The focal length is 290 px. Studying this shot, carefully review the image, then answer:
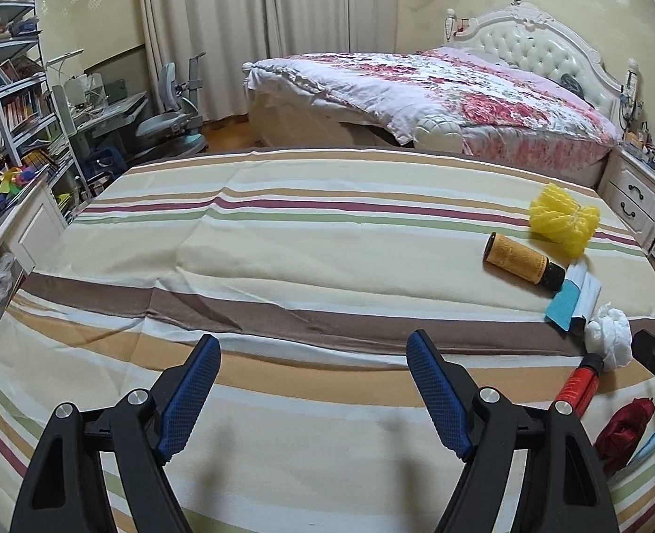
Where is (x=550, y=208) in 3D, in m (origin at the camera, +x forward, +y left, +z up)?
(0.196, -0.201, 0.051)

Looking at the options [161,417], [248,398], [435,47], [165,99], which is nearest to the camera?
[161,417]

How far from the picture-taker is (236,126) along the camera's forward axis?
2.345m

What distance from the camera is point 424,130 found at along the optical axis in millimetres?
431

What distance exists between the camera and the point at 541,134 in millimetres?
599

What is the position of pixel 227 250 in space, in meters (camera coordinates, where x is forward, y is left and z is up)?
(0.215, 0.078, 0.013)

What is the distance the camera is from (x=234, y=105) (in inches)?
89.43

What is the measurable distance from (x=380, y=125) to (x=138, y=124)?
7.001 feet

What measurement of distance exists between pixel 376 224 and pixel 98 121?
6.296ft

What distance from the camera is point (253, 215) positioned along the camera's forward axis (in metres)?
0.250

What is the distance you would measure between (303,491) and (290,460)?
17 mm

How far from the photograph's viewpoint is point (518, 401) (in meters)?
0.124

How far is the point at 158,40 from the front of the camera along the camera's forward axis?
1.479 meters

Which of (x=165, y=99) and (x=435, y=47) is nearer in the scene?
(x=165, y=99)

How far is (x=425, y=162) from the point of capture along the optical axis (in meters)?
0.318

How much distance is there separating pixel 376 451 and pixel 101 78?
293.9cm

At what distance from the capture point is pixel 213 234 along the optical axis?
22.9cm

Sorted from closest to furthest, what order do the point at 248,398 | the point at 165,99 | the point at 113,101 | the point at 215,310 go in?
the point at 248,398, the point at 215,310, the point at 165,99, the point at 113,101

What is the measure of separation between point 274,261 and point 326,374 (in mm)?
94

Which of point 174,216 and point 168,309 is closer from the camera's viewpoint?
point 168,309

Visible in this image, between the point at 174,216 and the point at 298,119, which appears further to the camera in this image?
the point at 298,119

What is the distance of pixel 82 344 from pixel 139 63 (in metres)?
2.722

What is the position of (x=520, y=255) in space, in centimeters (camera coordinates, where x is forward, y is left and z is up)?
(17.9, -14.4, 0.8)
